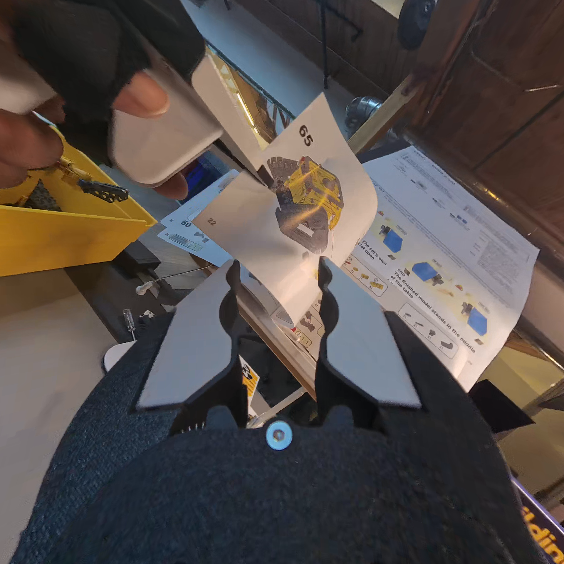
<question>For this image, is the surface at (x=390, y=494) less than 0.096 feet away from the camera? Write 1 for yes and 0 for no.</question>
<answer>0</answer>
<question>Which lies at a shorter distance from the camera: the yellow bin at (x=61, y=235) or the surface at (x=533, y=148)?</question>
<answer>the yellow bin at (x=61, y=235)</answer>
<question>Tell me if the surface at (x=82, y=109) is beyond 0.2 feet from the camera. Write 1 for yes and 0 for no.</question>
<answer>1</answer>
<question>Answer this for the image: the surface at (x=524, y=354) closer to the camera than the surface at (x=560, y=155)? Write 1 for yes and 0 for no.</question>
<answer>0</answer>
<question>What's the 3D distance the yellow bin at (x=61, y=235) to the surface at (x=82, y=109)?</question>
<answer>~0.8 feet</answer>
